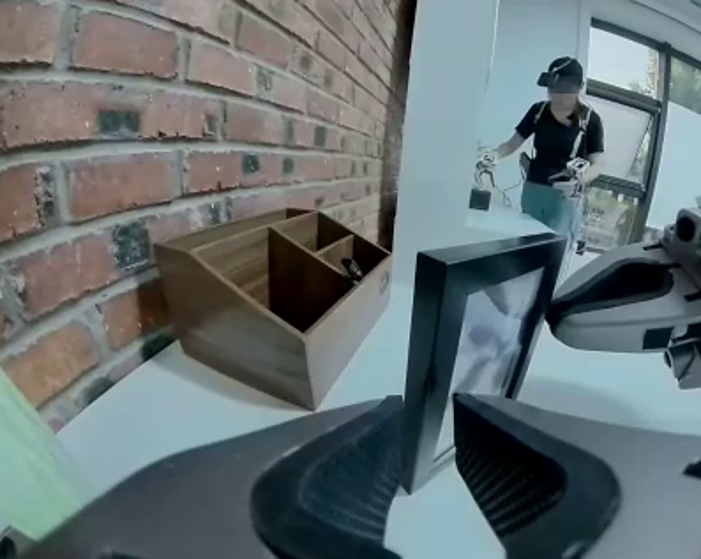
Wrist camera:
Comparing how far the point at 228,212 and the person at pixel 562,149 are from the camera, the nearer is the point at 228,212.
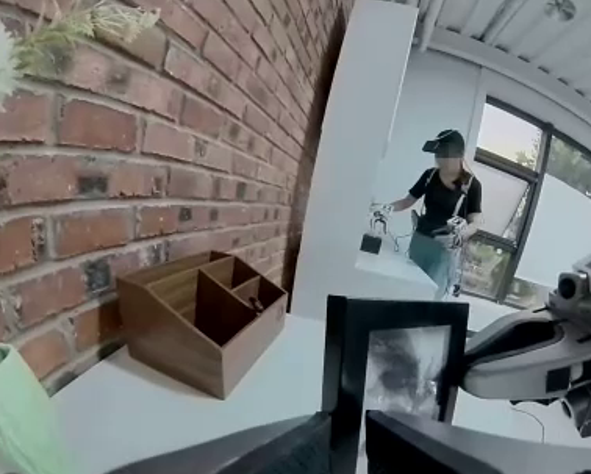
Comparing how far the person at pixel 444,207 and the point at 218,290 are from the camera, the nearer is the point at 218,290.
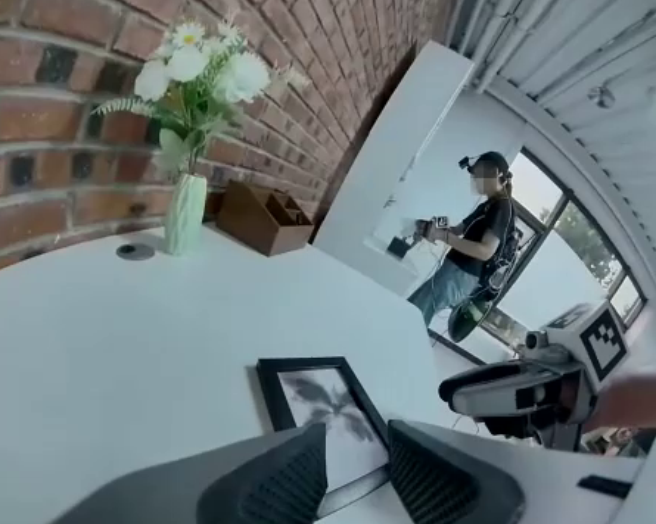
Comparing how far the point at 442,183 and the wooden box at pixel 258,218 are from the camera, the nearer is the wooden box at pixel 258,218.
